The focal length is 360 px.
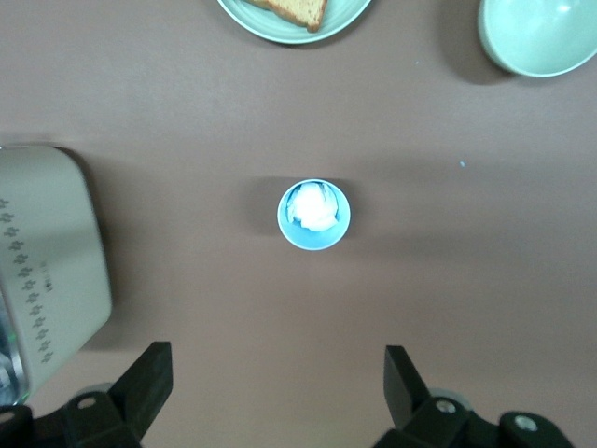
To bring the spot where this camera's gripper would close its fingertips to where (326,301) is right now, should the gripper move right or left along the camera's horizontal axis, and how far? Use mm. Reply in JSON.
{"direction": "right", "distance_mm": 44}

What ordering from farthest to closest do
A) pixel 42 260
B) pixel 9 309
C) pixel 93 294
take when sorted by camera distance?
pixel 93 294, pixel 42 260, pixel 9 309

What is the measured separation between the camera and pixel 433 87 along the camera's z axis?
16.70 inches

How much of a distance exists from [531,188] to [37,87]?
0.618 metres

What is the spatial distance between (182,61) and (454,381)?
57.2 centimetres

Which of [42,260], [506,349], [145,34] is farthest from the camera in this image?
[506,349]

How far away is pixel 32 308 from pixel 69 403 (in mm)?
305

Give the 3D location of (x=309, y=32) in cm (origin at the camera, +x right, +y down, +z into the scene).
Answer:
(0.9, -21.7, 39.8)

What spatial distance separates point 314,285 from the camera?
1.622 feet

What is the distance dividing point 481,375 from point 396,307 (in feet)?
0.577

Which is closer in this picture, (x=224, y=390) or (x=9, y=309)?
(x=9, y=309)

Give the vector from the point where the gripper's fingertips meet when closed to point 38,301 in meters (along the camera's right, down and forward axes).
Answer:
(-0.247, 0.010, 0.186)

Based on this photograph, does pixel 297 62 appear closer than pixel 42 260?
No

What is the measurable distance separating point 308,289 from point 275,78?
27.3 cm

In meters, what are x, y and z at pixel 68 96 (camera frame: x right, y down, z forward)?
(-0.279, -0.157, 0.429)

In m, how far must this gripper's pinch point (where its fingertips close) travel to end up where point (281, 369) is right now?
0.396

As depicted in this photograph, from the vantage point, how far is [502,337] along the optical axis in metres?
0.515

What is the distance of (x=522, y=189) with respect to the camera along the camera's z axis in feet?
1.498

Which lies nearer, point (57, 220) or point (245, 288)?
point (57, 220)

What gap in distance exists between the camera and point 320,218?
428 millimetres

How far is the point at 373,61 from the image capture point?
16.42 inches

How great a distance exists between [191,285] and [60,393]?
28.2 cm

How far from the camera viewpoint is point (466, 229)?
1.547 ft

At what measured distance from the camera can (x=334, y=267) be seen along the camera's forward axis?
487 millimetres

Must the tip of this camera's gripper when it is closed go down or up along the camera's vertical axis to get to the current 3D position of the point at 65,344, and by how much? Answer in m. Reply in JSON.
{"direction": "down", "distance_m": 0.065}

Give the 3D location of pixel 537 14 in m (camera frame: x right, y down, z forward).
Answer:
(0.259, -0.234, 0.393)

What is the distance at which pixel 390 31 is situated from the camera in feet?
1.339
